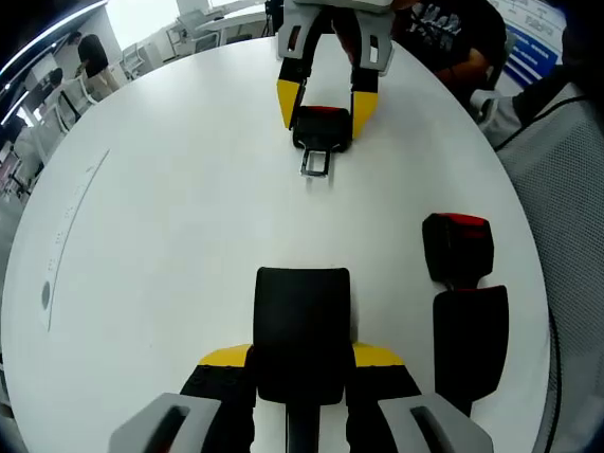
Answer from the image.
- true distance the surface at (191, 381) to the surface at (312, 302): 6.8 cm.
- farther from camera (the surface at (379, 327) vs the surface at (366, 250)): The surface at (366, 250).
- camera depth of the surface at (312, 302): 10.7 cm.
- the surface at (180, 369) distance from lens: 11.8 cm.
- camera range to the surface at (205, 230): 16.8 cm.
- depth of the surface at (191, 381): 6.2 cm.
